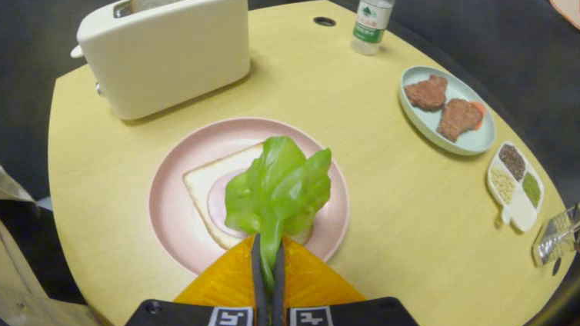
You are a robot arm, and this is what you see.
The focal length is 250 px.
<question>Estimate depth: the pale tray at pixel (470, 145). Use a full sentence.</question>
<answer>Judging by eye, the pale tray at pixel (470, 145) is 33.8cm from the camera.</answer>
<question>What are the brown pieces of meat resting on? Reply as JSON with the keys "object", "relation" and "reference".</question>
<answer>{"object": "brown pieces of meat", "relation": "on", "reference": "pale green plate"}</answer>
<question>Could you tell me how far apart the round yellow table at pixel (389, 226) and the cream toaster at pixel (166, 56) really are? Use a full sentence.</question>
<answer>The distance from the round yellow table at pixel (389, 226) to the cream toaster at pixel (166, 56) is 35.3cm.</answer>
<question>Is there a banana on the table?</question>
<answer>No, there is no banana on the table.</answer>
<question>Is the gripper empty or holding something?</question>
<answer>Holding something</answer>
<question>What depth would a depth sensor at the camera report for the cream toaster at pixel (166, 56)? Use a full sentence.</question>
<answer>In camera coordinates, the cream toaster at pixel (166, 56) has a depth of 24.6cm.</answer>
